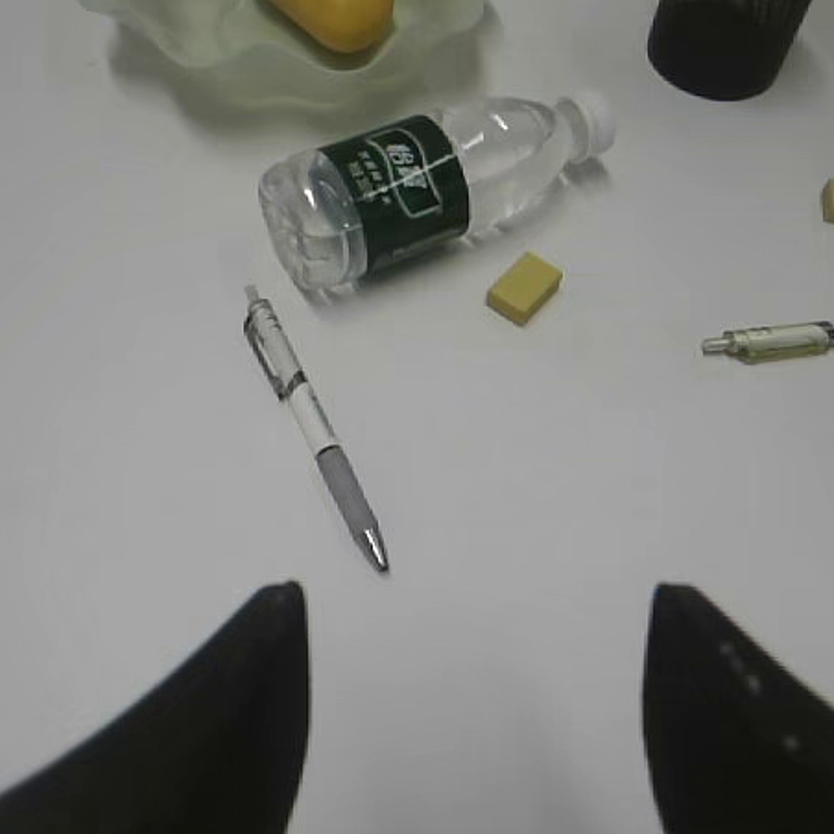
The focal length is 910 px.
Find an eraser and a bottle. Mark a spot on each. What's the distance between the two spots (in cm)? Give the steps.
Eraser: pixel (530, 283), depth ≈ 42.0 cm
Bottle: pixel (353, 207), depth ≈ 38.3 cm
Gap in the image plane ≈ 8.2 cm
Depth gap = 42.0 - 38.3 = 3.7 cm
Distance = √(gap in the image plane² + depth gap²) = √(8.2² + 3.7²) = 9.0 cm
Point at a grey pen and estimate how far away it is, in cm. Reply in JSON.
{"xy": [262, 329], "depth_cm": 39.7}
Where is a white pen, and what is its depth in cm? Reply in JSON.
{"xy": [809, 338], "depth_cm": 41.8}
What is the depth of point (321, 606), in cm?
33.9
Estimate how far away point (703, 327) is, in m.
0.43
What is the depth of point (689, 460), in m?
0.39
